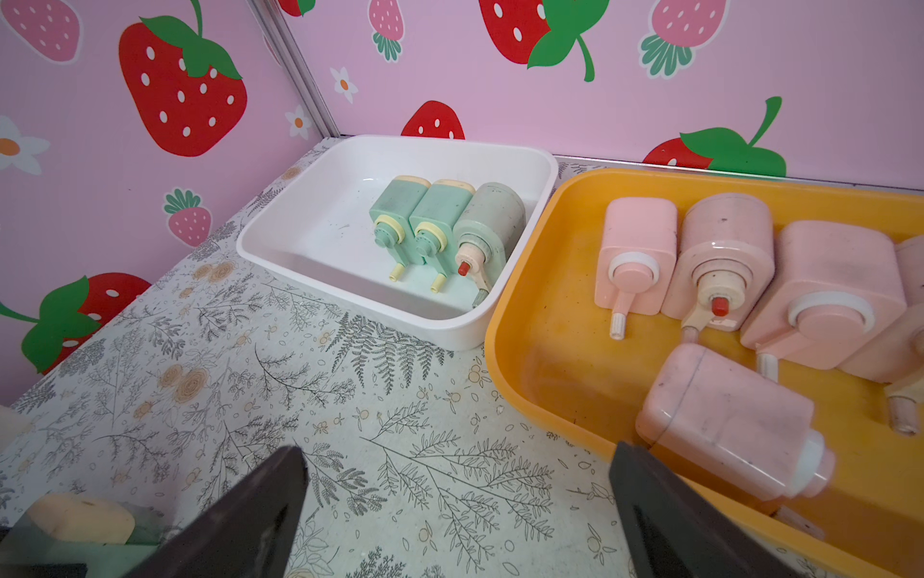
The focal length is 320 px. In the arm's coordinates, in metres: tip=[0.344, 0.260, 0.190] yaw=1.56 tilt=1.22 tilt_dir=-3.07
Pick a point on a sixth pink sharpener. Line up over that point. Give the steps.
Sixth pink sharpener: pixel (636, 259)
Going straight down, the gripper lands at: (512, 548)
Error right in the picture ~ 0.118 m
Error up in the picture ~ 0.154 m
Picture right, in the arm's axes = (cos(yaw), sin(yaw)) = (cos(1.56), sin(1.56)) = (0.011, 1.000)
Picture up, in the arm's axes = (-sin(yaw), cos(yaw)) = (-1.000, 0.011)
Move = error right * picture right + error up * picture up = 0.118 * (0.011, 1.000) + 0.154 * (-1.000, 0.011) = (-0.153, 0.120) m
Goal = tip + move = (0.344, 0.260) + (-0.153, 0.120) = (0.191, 0.380) m
Length of the move = sqrt((-0.153)**2 + 0.120**2) = 0.194 m
Lined up before moving (within 0.02 m)? 0.194 >= 0.02, so no
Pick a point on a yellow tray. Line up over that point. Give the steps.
Yellow tray: pixel (572, 378)
Going straight down, the gripper lands at: (512, 548)
Error right in the picture ~ 0.064 m
Error up in the picture ~ 0.108 m
Picture right, in the arm's axes = (cos(yaw), sin(yaw)) = (cos(1.56), sin(1.56)) = (0.011, 1.000)
Picture up, in the arm's axes = (-sin(yaw), cos(yaw)) = (-1.000, 0.011)
Move = error right * picture right + error up * picture up = 0.064 * (0.011, 1.000) + 0.108 * (-1.000, 0.011) = (-0.107, 0.065) m
Goal = tip + move = (0.344, 0.260) + (-0.107, 0.065) = (0.237, 0.325) m
Length of the move = sqrt((-0.107)**2 + 0.065**2) = 0.125 m
Lined up before moving (within 0.02 m)? 0.125 >= 0.02, so no
